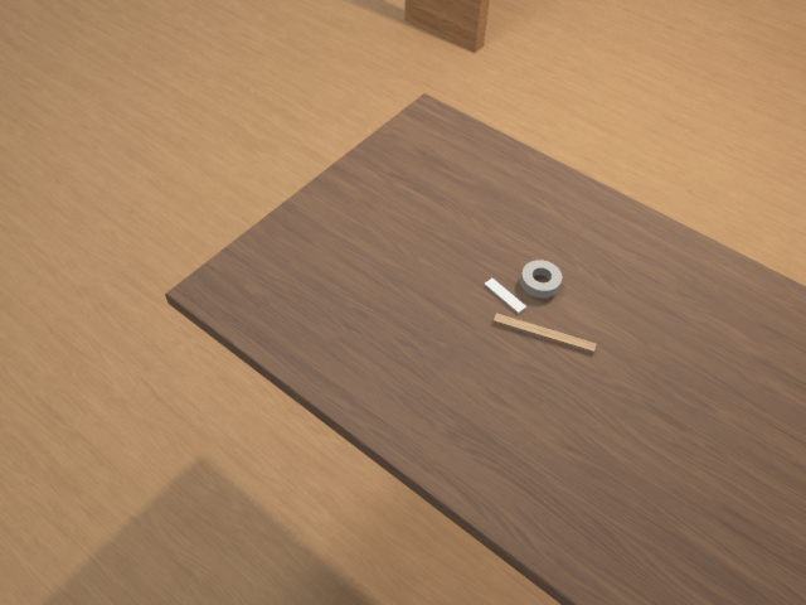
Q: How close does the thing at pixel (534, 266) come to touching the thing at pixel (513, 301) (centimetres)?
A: 2.4
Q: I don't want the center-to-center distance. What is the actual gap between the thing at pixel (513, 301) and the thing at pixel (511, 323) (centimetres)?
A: 1.6
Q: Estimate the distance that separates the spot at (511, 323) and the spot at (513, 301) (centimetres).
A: 4.5
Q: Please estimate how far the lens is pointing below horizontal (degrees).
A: 53
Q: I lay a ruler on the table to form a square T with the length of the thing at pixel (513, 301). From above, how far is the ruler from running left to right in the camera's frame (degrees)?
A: 42
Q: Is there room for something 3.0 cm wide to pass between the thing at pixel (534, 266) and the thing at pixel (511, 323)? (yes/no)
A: Yes.
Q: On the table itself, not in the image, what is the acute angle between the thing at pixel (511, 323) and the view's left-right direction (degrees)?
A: 20
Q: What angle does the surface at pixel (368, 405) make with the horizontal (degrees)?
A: 0
